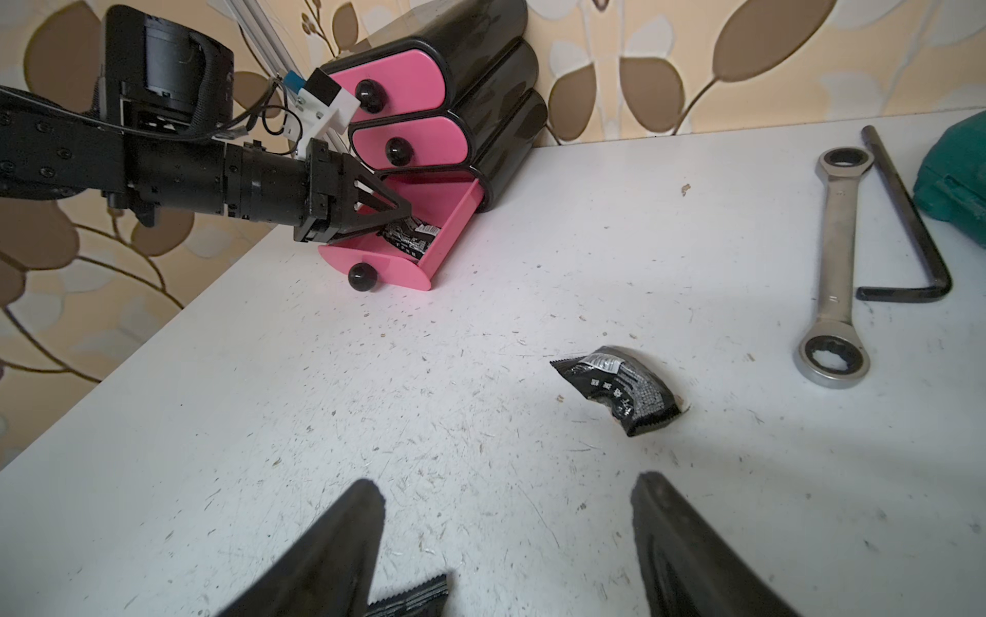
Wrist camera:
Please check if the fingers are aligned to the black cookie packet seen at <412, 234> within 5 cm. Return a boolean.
False

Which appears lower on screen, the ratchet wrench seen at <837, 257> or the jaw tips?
The jaw tips

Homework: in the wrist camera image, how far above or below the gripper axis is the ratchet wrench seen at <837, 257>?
0.3 cm up

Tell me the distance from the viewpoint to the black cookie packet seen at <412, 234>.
40.8 cm

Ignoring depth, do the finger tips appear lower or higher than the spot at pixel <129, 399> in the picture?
Lower

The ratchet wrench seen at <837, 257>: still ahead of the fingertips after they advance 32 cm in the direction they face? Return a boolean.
False

